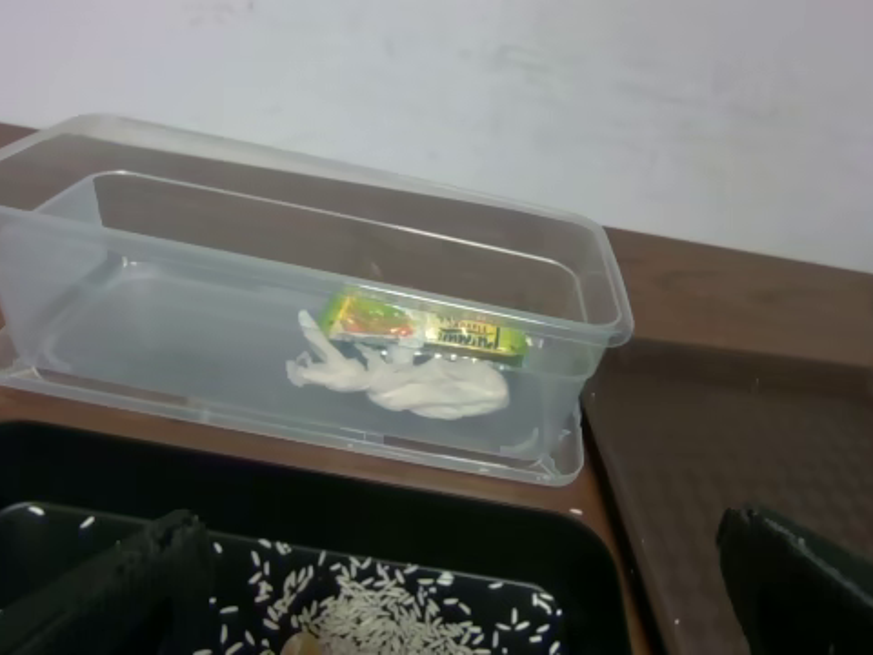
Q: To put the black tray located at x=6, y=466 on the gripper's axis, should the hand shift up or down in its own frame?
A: Down
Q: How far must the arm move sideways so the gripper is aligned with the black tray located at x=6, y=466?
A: Left: 18.3 cm
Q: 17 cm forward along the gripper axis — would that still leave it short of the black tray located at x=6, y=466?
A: Nope
